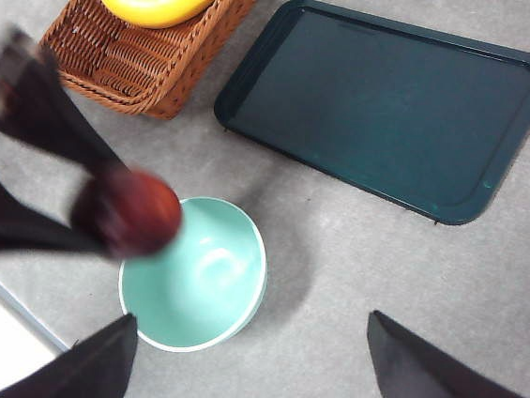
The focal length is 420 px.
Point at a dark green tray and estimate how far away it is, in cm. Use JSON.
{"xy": [386, 102], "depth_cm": 37.9}
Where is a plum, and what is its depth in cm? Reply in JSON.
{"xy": [137, 214], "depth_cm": 21.0}
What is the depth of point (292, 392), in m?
0.32
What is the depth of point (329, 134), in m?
0.38
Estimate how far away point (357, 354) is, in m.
0.31
